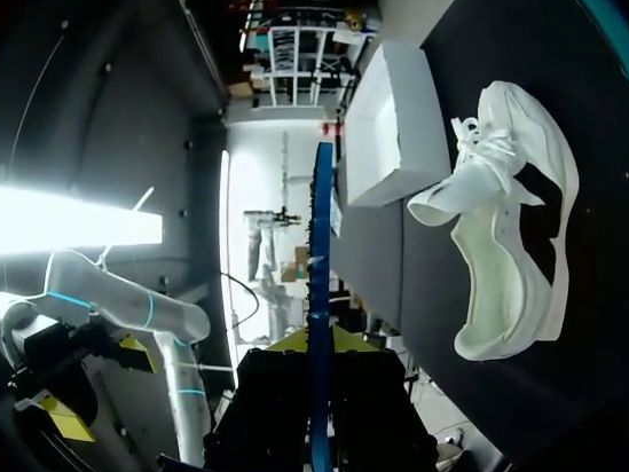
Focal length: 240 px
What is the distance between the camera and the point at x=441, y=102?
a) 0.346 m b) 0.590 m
a)
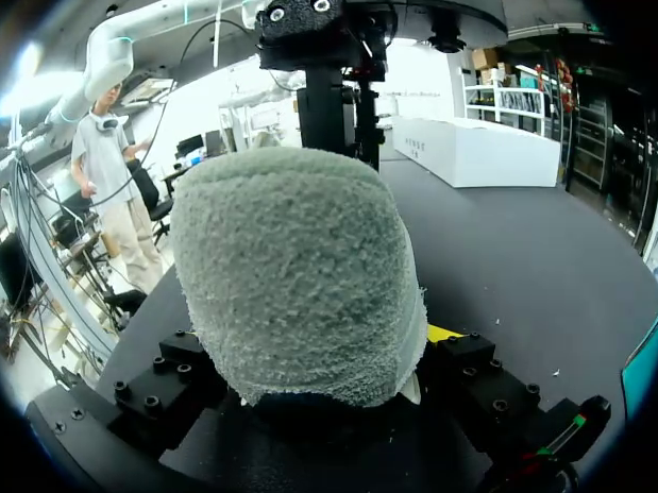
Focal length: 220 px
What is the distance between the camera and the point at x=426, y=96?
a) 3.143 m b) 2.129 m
a)
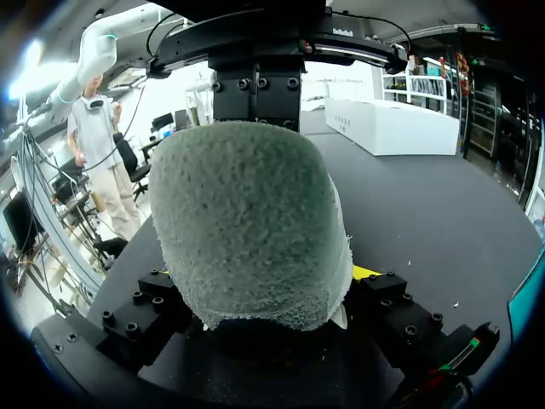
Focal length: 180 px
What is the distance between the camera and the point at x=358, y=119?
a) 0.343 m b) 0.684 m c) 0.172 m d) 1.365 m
a)
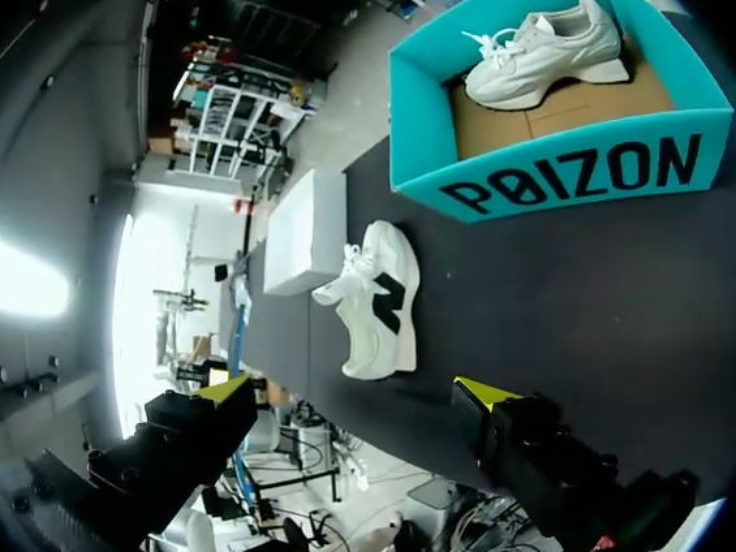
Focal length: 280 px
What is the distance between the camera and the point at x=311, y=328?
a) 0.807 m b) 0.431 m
a)
